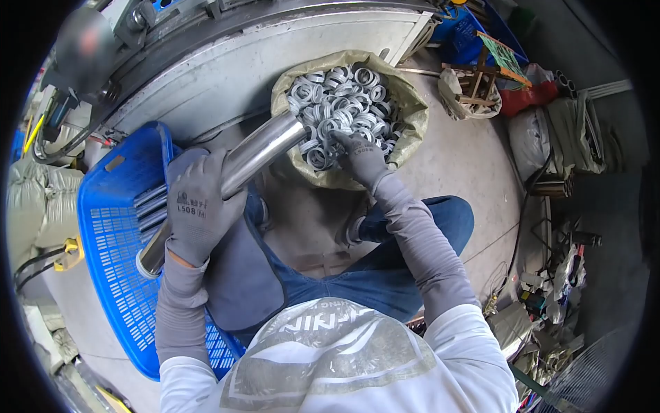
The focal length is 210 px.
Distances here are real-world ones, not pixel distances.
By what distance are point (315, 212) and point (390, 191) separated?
0.480m

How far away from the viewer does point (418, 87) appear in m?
0.916

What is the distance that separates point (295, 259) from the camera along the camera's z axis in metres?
0.832

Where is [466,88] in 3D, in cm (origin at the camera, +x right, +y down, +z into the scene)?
(69.1, -60.9, 79.6)

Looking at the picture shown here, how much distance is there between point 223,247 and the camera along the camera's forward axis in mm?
327

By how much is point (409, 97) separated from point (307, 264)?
27.84 inches

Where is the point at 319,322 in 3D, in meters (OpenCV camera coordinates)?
(-0.017, 0.186, 0.307)

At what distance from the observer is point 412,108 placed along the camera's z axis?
0.575 metres

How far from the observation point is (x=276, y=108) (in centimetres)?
49.1

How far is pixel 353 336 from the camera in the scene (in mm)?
254

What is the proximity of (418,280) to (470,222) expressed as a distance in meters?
0.210

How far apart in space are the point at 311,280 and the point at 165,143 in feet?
1.672

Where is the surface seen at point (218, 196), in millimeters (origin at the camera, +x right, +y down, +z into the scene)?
(-139, -14, 239)

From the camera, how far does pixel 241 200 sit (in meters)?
0.288

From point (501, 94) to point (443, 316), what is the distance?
137.4cm

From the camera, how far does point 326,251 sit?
84.6cm

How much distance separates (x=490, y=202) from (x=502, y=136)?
0.448 m

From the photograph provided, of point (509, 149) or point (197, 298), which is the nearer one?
point (197, 298)

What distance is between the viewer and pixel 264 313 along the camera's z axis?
0.358m

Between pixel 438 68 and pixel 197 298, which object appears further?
pixel 438 68
